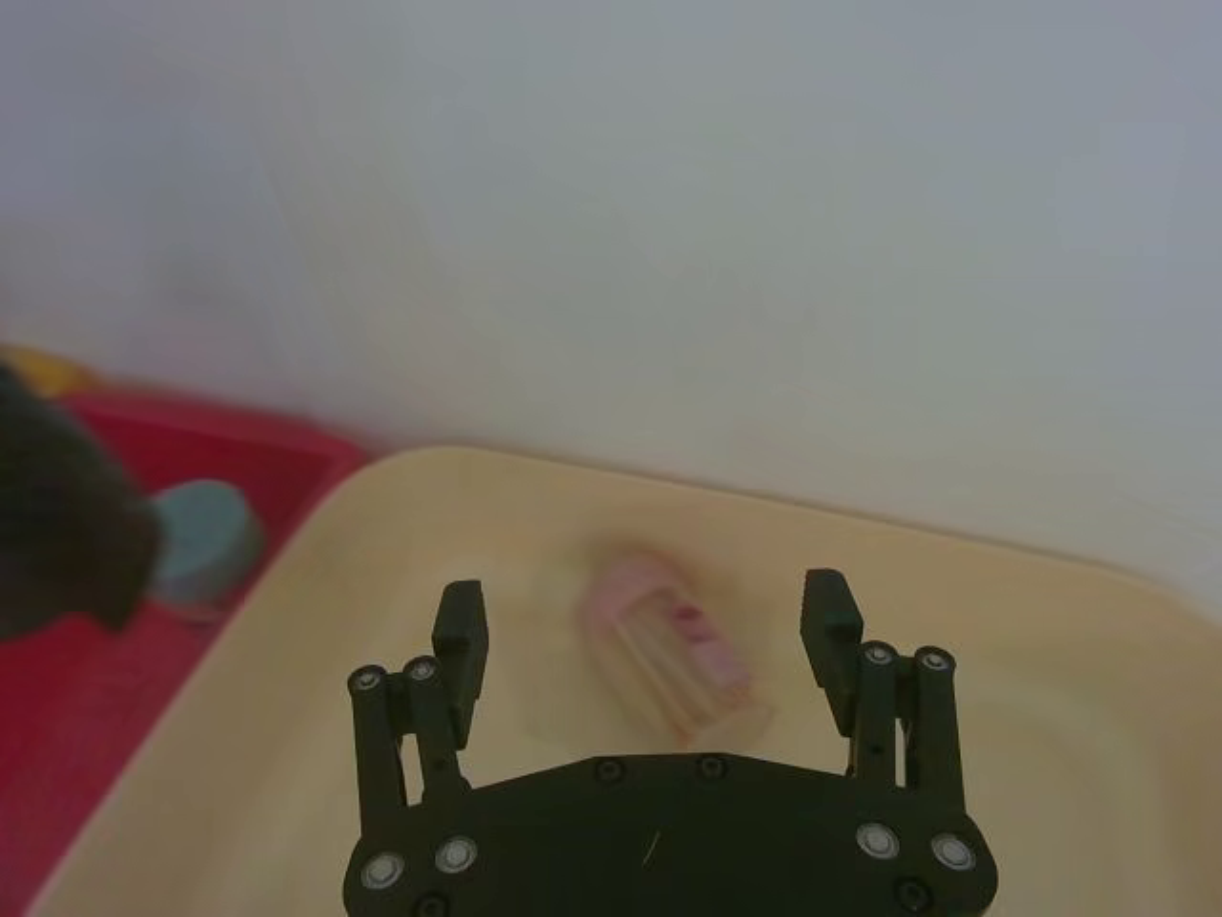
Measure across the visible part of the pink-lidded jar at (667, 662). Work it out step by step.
Actual size ≈ 4.5 cm
Endpoints: (622, 696), (714, 628)
Size in the image = √((714 - 622)² + (696 - 628)²) = 114 px
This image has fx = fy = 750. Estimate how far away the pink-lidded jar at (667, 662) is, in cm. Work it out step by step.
Distance from the camera = focal length × actual size / size in the image = 750 × 4.5 / 114 = 29.6 cm
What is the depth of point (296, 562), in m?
0.30
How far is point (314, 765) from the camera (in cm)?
31.4
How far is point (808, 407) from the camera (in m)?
0.26
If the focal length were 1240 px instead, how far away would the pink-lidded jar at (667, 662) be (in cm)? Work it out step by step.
Distance from the camera = focal length × actual size / size in the image = 1240 × 4.5 / 114 = 48.9 cm
